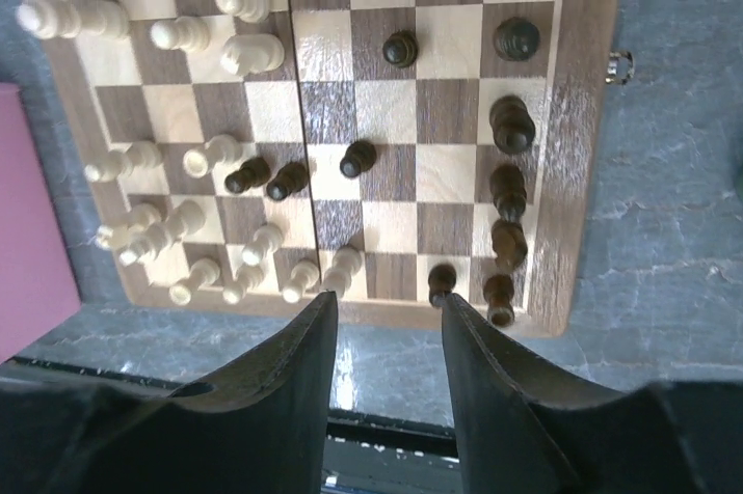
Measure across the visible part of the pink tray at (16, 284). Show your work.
Actual span ≈ 17.0 cm
Opposite edges: (18, 88), (18, 351)
Span in pixels = 351 - 88 = 263 px
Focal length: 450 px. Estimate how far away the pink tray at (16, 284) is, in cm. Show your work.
Distance from the camera = focal length · actual span / span in pixels = 450 · 17.0 / 263 = 29.1 cm
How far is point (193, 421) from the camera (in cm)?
4.4
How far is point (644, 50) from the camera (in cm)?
21.2
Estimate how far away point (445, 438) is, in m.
0.349
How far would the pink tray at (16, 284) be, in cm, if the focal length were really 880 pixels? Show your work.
Distance from the camera = focal length · actual span / span in pixels = 880 · 17.0 / 263 = 56.9 cm
